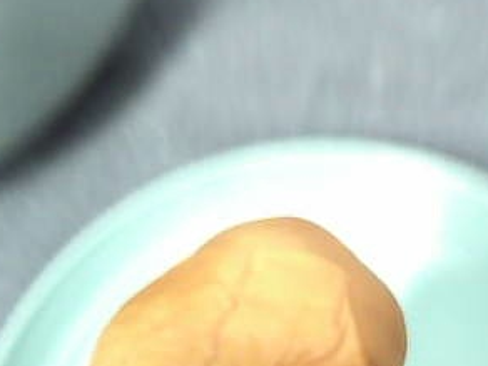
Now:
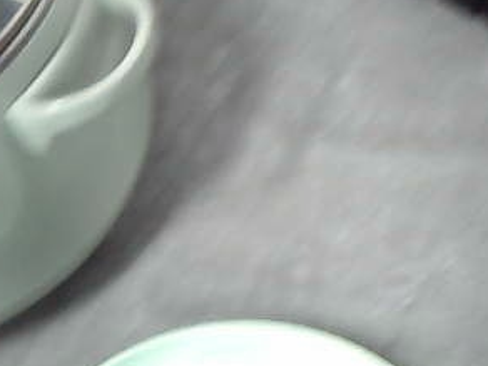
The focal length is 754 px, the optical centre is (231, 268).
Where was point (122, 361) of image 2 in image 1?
[140, 204]
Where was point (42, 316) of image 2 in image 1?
[41, 156]
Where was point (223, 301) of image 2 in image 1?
[273, 120]
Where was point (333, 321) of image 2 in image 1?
[426, 136]
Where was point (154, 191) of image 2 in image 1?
out of view
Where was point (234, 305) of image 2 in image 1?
[289, 124]
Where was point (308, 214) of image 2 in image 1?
out of view
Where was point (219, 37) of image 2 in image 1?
out of view
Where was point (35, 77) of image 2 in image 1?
out of view
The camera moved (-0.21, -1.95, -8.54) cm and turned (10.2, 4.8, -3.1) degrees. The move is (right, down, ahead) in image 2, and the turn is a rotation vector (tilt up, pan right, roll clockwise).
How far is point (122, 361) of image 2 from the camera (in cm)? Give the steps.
In image 1: (140, 204)
Lens distortion: small
Corrected for the turn = (140, 204) rotated by (-10.2, -4.8, 3.1) degrees = (75, 332)
Disparity in x = 75 - 122 = -47 px
Pixels from centre = 75 - 231 = -156 px
Depth = (focal length * move right - pixels from centre * move ahead) / disparity = (754 * (-0.21) - (-156) * (-8.54)) / (-47) = (-158.34 - 1332.24) / (-47) = -1490.58 / (-47) = 31.7 cm
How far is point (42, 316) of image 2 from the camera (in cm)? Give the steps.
In image 1: (41, 156)
Lens distortion: small
Corrected for the turn = (41, 156) rotated by (-10.2, -4.8, 3.1) degrees = (-22, 278)
Disparity in x = -22 - 42 = -64 px
Pixels from centre = -22 - 231 = -253 px
Depth = (focal length * move right - pixels from centre * move ahead) / disparity = (754 * (-0.21) - (-253) * (-8.54)) / (-64) = (-158.34 - 2160.62) / (-64) = -2318.96 / (-64) = 36.2 cm
